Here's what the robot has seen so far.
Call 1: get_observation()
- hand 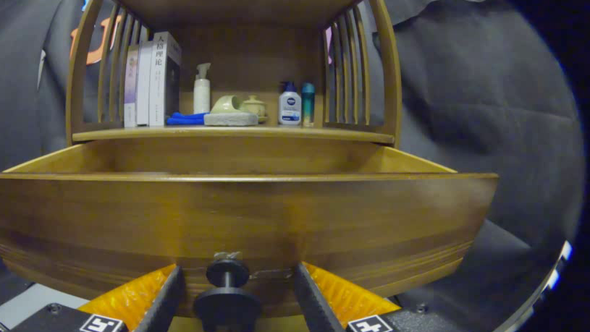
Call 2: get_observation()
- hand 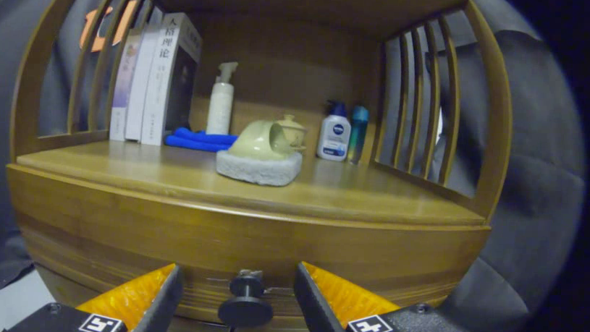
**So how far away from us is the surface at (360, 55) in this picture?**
21.5 inches

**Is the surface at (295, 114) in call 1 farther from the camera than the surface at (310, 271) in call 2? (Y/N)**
Y

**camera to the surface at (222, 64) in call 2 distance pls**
18.9 inches

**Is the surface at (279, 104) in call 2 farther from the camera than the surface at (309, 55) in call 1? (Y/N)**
N

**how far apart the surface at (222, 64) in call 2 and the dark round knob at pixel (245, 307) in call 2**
21.4 inches

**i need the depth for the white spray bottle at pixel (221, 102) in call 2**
18.7 inches

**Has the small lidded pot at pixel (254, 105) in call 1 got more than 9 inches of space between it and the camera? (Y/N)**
Y

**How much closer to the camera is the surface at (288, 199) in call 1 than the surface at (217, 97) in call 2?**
13.4 inches

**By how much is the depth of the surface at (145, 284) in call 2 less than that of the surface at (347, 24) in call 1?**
14.4 inches

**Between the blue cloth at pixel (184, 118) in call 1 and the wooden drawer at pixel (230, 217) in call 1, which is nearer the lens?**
The wooden drawer

